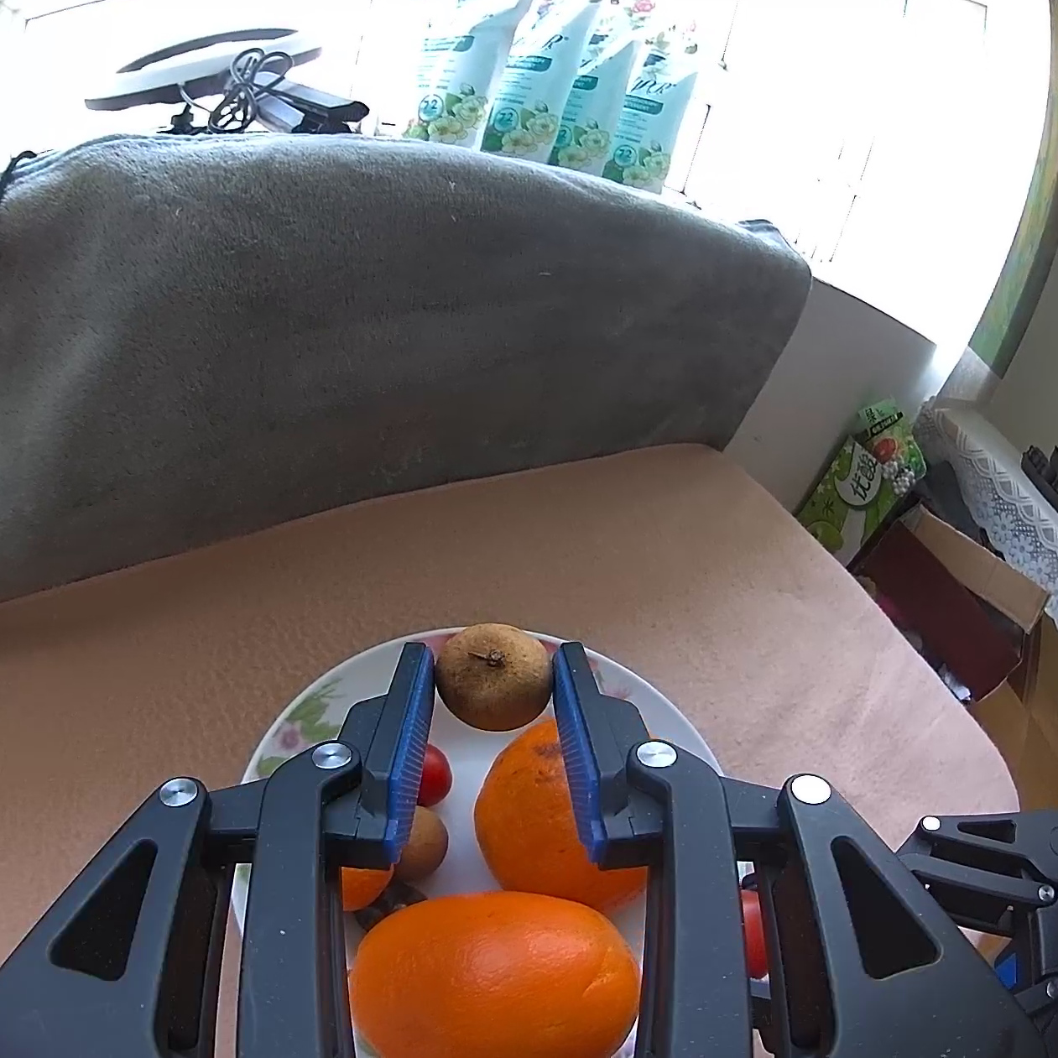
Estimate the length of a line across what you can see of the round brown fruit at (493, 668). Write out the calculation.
Real size ~ 2.6 cm
Endpoints: (492, 622), (495, 731)
Size in the image = sqrt((495 - 492)**2 + (731 - 622)**2) = 109 px
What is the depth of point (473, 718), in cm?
11.5
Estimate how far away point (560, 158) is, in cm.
36.8
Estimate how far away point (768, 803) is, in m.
0.07
